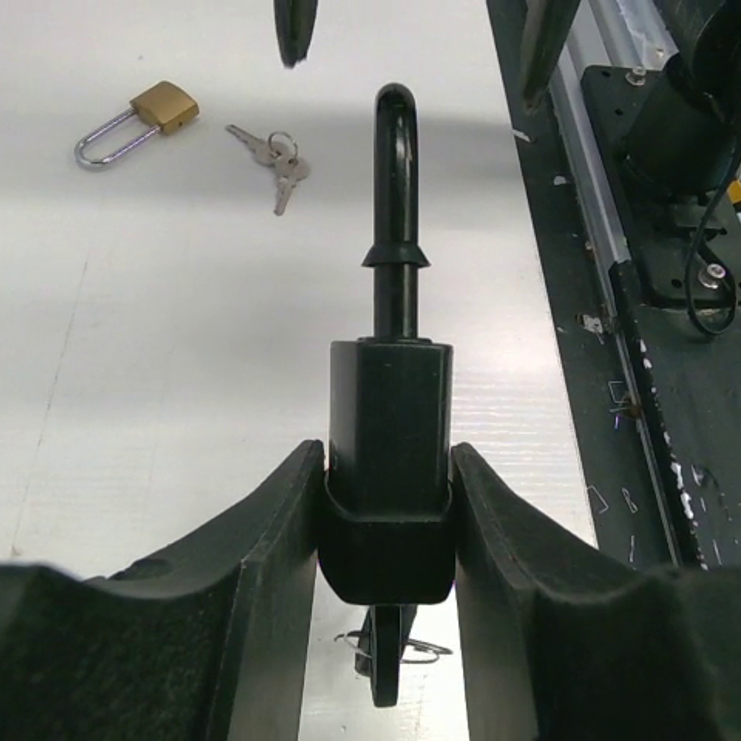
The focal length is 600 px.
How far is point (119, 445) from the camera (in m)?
0.256
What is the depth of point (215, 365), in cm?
28.0
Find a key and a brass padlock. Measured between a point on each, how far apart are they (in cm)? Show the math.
Key: pixel (292, 170), depth ≈ 34.4 cm
Brass padlock: pixel (165, 107), depth ≈ 34.4 cm
Offset across the image ≈ 8.3 cm
Depth offset = 34.4 − 34.4 = 0.0 cm
Distance = √(offset across the image² + depth offset²) = √(8.3² + 0.0²) = 8.3 cm
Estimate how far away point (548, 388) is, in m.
0.296
